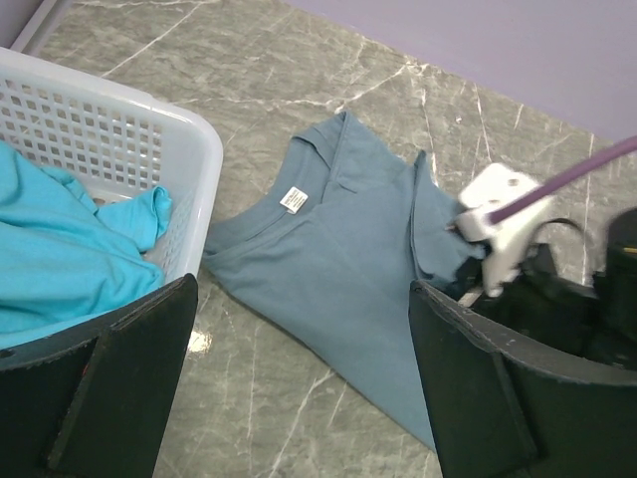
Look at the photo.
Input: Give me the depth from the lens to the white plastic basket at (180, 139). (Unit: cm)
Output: roughly 30.5 cm
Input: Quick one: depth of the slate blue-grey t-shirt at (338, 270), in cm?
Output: roughly 41.0 cm
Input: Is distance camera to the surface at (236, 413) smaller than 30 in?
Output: yep
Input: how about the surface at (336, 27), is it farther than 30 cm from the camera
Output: yep
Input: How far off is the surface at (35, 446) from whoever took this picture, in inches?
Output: roughly 2.6 in
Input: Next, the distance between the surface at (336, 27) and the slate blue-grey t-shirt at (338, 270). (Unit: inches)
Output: roughly 14.3 in
